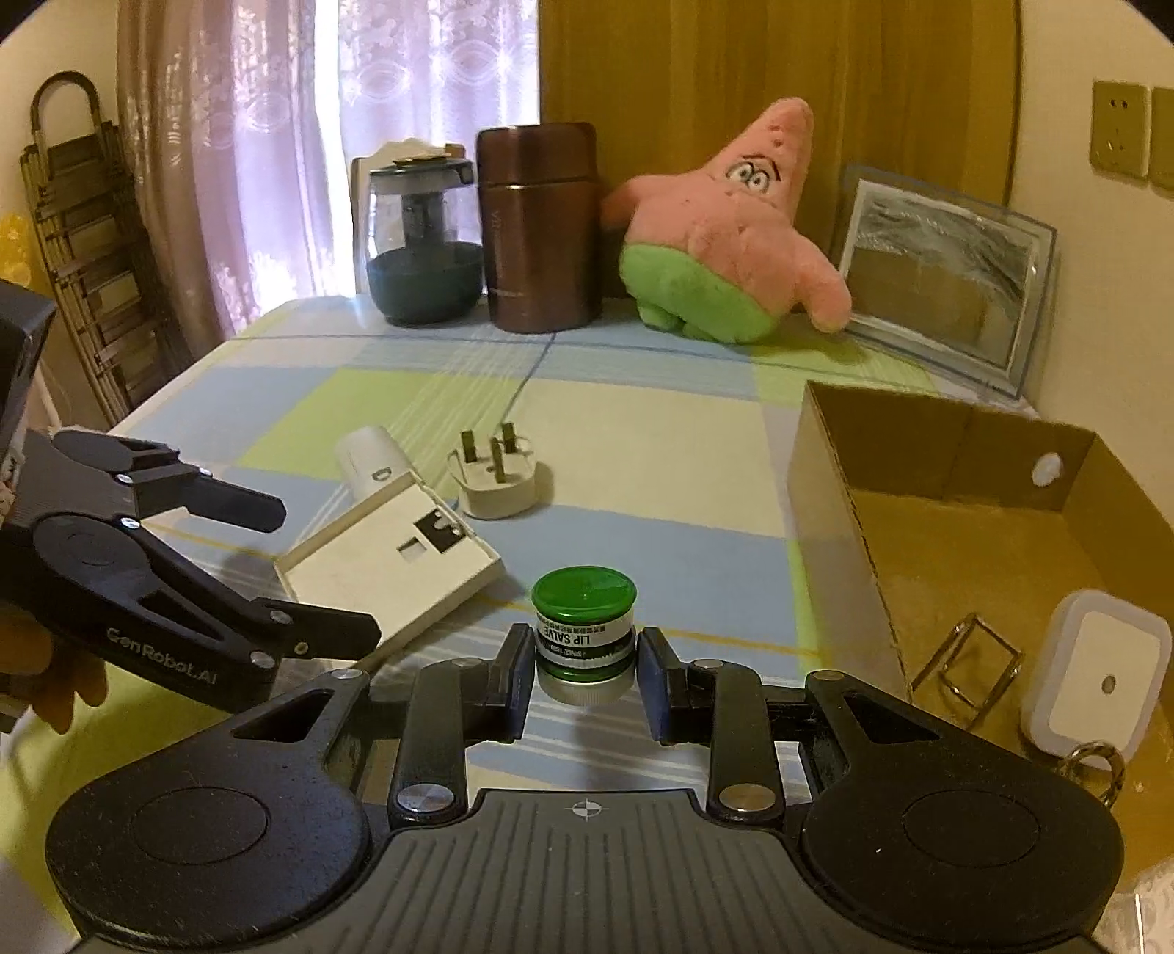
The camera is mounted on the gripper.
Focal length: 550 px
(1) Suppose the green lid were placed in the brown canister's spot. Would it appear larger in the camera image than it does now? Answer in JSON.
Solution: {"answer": "no"}
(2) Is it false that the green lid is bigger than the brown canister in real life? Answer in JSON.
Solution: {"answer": "yes"}
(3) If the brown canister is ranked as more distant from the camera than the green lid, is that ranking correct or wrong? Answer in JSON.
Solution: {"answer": "correct"}
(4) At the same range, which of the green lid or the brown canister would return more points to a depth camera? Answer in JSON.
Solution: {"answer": "the brown canister"}
